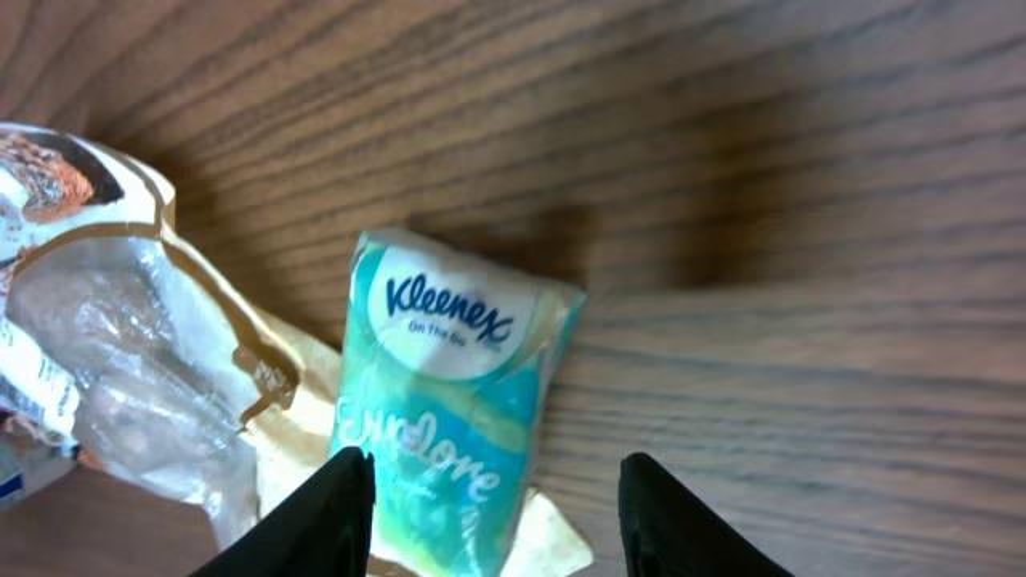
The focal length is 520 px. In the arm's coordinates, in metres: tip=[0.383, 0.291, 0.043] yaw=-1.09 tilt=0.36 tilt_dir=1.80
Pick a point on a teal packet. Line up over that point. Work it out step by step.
Teal packet: at (457, 322)
Spot straight below the gripper: (536, 425)
Gap right in the picture ≈ -0.017 m
Gap up in the picture ≈ 0.021 m
Picture right, in the arm's axes = (cos(yaw), sin(yaw)) = (cos(-1.09), sin(-1.09)) = (0.462, -0.887)
Picture up, in the arm's axes = (-sin(yaw), cos(yaw)) = (0.887, 0.462)
Move = gap right × picture right + gap up × picture up = -0.017 × (0.462, -0.887) + 0.021 × (0.887, 0.462) = (0.011, 0.025) m
New position = tip + move = (0.383, 0.291) + (0.011, 0.025) = (0.394, 0.316) m
Length of the move = √(0.011² + 0.025²) = 0.027 m
Already lined up (within 0.02 m)? 0.027 ≥ 0.02, so no
